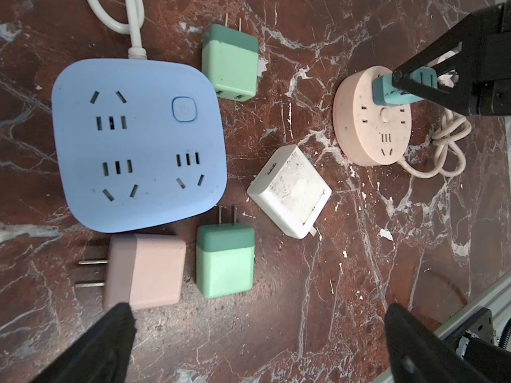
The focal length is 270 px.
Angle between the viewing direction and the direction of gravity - 29 deg
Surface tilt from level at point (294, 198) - 2 deg
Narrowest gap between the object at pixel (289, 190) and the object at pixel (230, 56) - 5 cm
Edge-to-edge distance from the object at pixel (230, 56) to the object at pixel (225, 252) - 8 cm
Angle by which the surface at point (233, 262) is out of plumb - 87 deg
